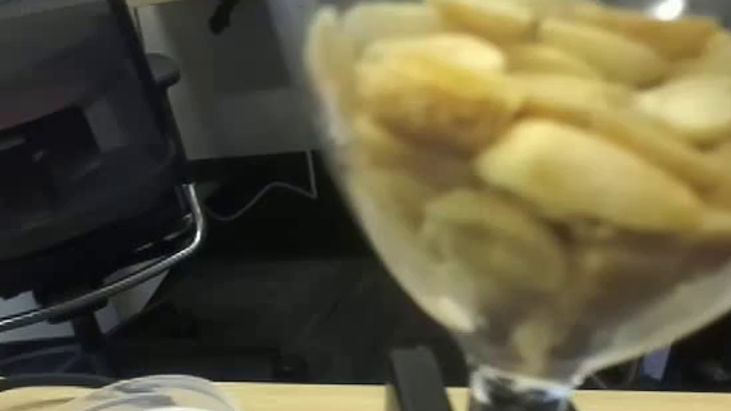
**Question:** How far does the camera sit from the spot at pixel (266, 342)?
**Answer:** around 2.40 meters

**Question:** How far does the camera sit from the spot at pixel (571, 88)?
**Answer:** around 0.10 meters

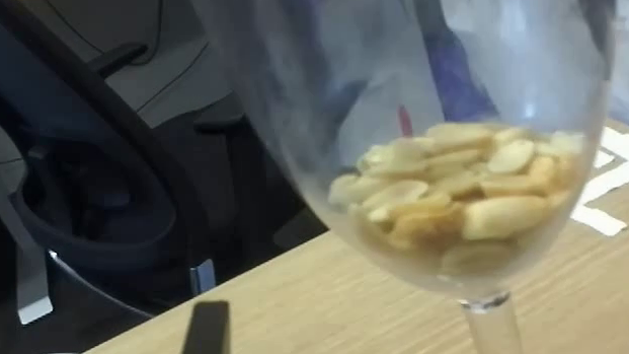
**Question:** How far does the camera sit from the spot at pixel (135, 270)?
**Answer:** around 1.17 meters

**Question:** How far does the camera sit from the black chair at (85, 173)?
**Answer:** around 1.22 meters

